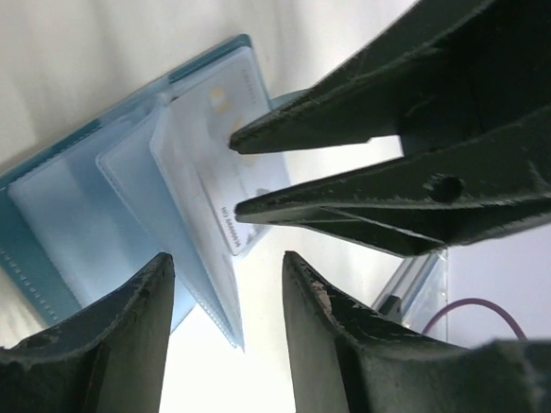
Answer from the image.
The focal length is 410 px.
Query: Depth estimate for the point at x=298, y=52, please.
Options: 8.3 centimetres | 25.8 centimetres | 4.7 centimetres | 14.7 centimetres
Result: 25.8 centimetres
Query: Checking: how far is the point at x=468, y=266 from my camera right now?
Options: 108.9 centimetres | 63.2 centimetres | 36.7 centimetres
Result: 63.2 centimetres
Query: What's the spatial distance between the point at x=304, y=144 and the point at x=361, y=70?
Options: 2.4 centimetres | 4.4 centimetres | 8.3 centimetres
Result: 4.4 centimetres
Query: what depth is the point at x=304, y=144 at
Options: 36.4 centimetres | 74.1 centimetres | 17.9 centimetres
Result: 17.9 centimetres
